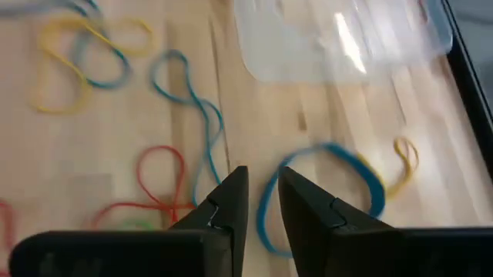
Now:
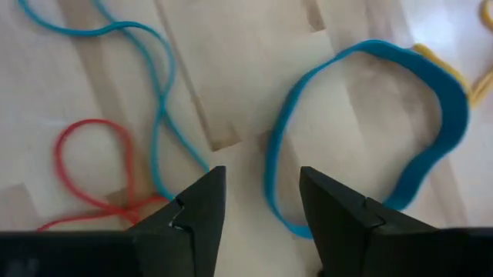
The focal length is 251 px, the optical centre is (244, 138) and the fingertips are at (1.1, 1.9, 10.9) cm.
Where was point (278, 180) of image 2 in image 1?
[267, 216]
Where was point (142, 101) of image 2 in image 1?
[197, 145]
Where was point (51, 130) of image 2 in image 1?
[140, 146]
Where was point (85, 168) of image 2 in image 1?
[153, 174]
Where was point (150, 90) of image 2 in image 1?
[203, 139]
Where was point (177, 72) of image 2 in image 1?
[221, 134]
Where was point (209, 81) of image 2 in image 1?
[237, 143]
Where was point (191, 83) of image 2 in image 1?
[226, 142]
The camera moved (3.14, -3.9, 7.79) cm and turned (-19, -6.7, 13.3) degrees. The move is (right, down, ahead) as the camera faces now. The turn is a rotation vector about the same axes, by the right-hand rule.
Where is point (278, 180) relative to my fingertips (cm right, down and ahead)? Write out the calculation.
In image 1: (267, 216)
Lens distortion: small
With the camera's turn undone = (267, 216) rotated by (19, 6.7, -13.3) degrees = (303, 121)
Disparity in y = 121 - 180 = -59 px
Pixels from centre = 121 - 138 = -17 px
Depth = (focal length * move down - pixels from centre * move ahead) / disparity = (251 * (-3.9) - (-17) * 7.79) / (-59) = (-978.9 - (-132.43)) / (-59) = -846.47 / (-59) = 14.3 cm
Right of the camera = (x - centre x) * depth / focal length = (278 - 244) * 14.3 / 251 = 1.9 cm
Down from the camera = (y - centre y) * depth / focal length = (180 - 138) * 14.3 / 251 = 2.4 cm
From the fingertips = (right, down, depth) - fingertips = (1.9, 2.4, 14.3) - (1.1, 1.9, 10.9) = (0.8, 0.5, 3.4) cm
Would closing now pinch that exact spot? no
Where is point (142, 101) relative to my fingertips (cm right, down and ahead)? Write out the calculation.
In image 1: (197, 145)
Lens distortion: small
With the camera's turn undone = (197, 145) rotated by (19, 6.7, -13.3) degrees = (219, 68)
Disparity in x = 219 - 142 = 77 px
Pixels from centre = 219 - 244 = -25 px
Depth = (focal length * move right - pixels from centre * move ahead) / disparity = (251 * 3.14 - (-25) * 7.79) / 77 = (788.14 - (-194.75)) / 77 = 982.89 / 77 = 12.8 cm
Right of the camera = (x - centre x) * depth / focal length = (142 - 244) * 12.8 / 251 = -5.2 cm
Down from the camera = (y - centre y) * depth / focal length = (101 - 138) * 12.8 / 251 = -1.9 cm
From the fingertips = (right, down, depth) - fingertips = (-5.2, -1.9, 12.8) - (1.1, 1.9, 10.9) = (-6.3, -3.8, 1.9) cm
Would closing now pinch that exact spot? no
